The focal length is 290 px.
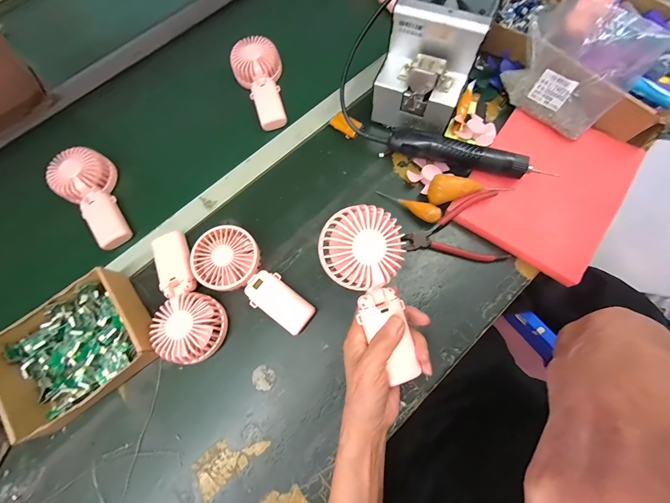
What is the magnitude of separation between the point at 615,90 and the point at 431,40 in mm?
267

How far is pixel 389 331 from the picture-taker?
27.6 cm

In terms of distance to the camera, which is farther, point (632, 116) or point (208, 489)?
point (632, 116)

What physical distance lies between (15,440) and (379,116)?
630mm

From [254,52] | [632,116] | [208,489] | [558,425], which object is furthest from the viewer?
[254,52]

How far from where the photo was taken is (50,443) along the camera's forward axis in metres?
0.360

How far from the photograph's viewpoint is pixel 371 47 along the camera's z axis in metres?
0.584

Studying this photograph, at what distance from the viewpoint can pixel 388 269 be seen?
0.942ft

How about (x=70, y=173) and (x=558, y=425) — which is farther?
(x=70, y=173)

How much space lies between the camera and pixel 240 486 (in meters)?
0.338

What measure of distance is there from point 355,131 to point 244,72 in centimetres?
23.3

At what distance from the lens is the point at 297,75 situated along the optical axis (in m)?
0.697

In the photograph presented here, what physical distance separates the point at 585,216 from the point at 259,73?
1.859ft

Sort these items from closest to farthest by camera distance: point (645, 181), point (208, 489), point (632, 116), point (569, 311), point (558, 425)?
point (558, 425), point (208, 489), point (632, 116), point (569, 311), point (645, 181)

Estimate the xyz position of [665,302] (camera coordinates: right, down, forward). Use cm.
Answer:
(65.6, 10.2, 56.7)

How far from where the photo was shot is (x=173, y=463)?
0.347 meters

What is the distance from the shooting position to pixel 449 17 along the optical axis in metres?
0.361

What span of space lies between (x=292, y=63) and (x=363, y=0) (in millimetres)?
202

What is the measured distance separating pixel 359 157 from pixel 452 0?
0.238 m

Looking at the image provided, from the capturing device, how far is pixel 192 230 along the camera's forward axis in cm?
44.1

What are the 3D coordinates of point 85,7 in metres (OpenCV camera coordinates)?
(-0.660, -0.646, 0.754)

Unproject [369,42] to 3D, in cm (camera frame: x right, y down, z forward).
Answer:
(7.0, -42.6, 58.1)

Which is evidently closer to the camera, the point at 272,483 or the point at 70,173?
the point at 272,483
